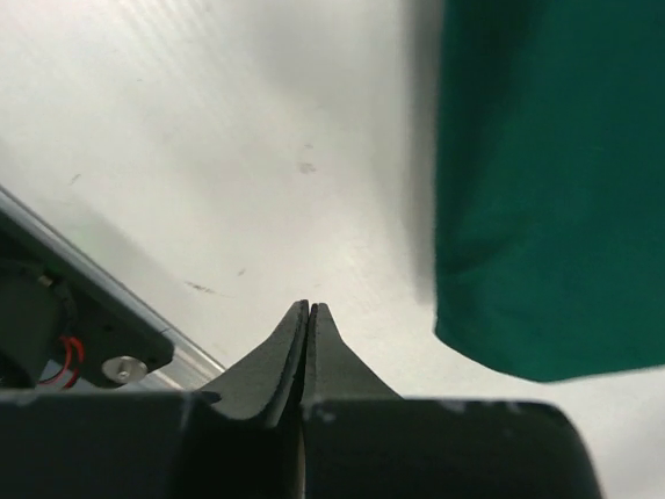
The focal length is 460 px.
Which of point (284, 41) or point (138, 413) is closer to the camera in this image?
point (138, 413)

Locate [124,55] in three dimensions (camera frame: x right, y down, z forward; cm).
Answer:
(-8.9, -8.4, 19.6)

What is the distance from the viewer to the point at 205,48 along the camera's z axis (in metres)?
0.197

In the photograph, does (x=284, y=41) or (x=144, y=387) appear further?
(x=144, y=387)

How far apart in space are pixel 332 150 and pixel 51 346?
18.2 centimetres

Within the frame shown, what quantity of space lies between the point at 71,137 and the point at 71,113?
0.49 inches

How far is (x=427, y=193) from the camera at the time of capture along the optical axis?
0.824 feet

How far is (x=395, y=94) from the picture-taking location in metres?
0.216

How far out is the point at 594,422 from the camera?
425 mm

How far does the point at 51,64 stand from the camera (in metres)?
0.195

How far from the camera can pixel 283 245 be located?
0.266 meters

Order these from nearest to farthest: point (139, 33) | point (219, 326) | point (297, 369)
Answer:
point (297, 369) < point (139, 33) < point (219, 326)

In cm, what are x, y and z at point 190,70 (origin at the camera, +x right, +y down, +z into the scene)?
(-6.2, -7.9, 20.1)

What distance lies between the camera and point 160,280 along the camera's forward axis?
275 millimetres

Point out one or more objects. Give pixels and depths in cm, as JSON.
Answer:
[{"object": "table", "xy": [193, 124], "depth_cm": 21.7}]

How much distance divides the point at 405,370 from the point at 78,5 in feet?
0.985

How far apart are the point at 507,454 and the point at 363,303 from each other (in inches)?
10.68

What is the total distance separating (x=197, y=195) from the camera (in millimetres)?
241
